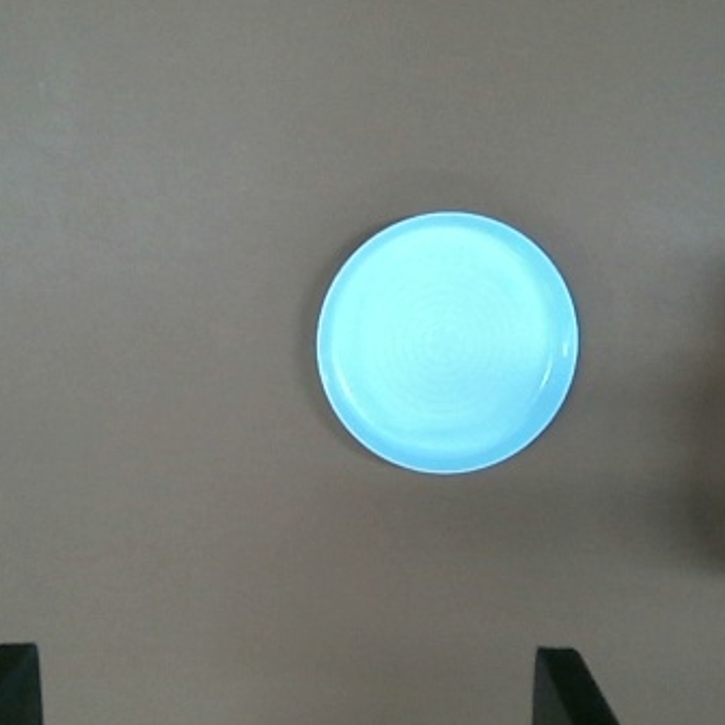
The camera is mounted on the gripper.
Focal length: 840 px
Q1. Measured side to side, is the round pale blue plate larger than 0.09 meters? (yes/no)
A1. Yes.

Q2. What's the range from the camera to the round pale blue plate? Measure in metres.
A2. Approximately 0.605 meters.

